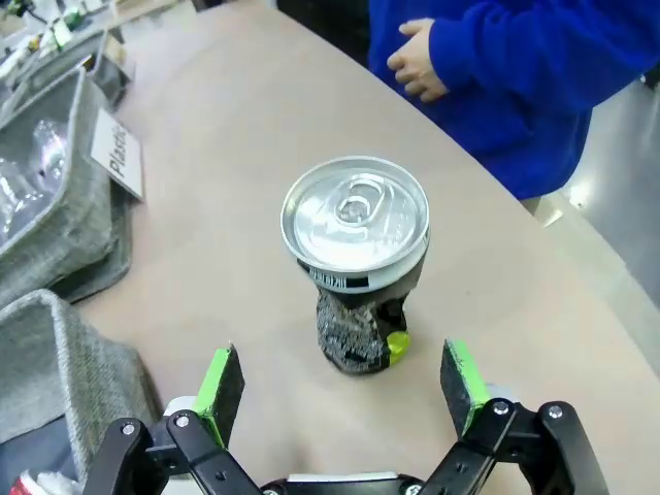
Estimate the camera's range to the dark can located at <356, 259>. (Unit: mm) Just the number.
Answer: 128
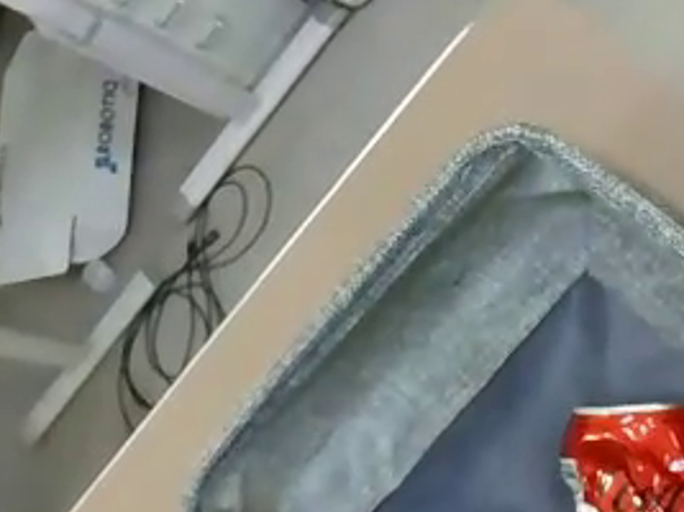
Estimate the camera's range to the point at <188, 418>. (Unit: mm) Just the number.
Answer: 493
